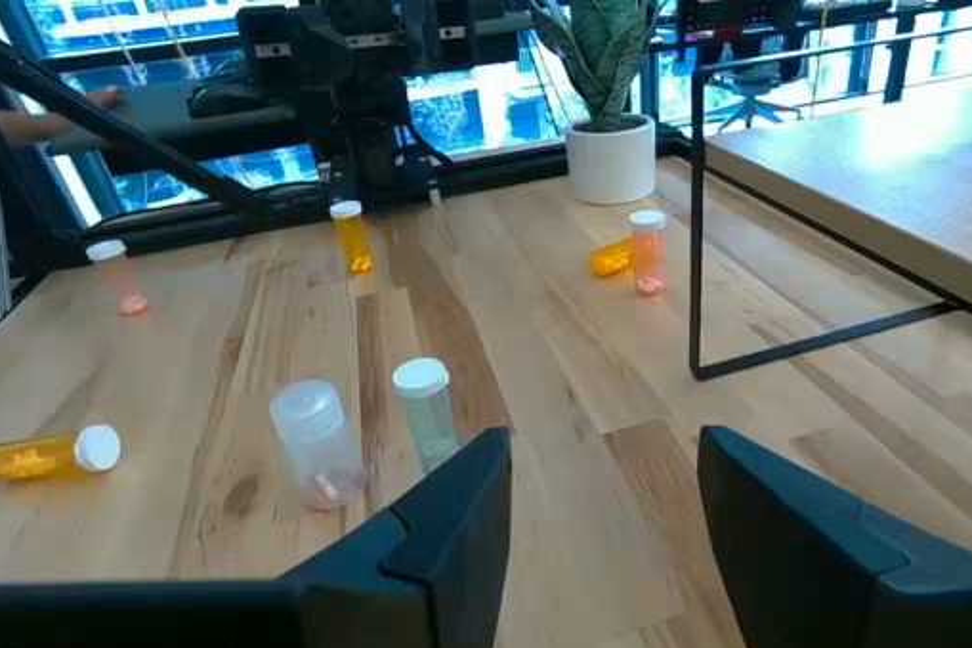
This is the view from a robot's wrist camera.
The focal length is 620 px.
Lateral shift needed to align the end effector with the white cap at x=419, y=379? Measure in centimeters. -> Left by 8 centimetres.
How far are the tips of the gripper jaws from the orange medicine bottle at x=62, y=455? Measure in centimeters. -> 39 centimetres.
How far ahead, along the approach direction, is the white cap at x=419, y=379 from the gripper fingers? Measure in centimeters. -> 19 centimetres.
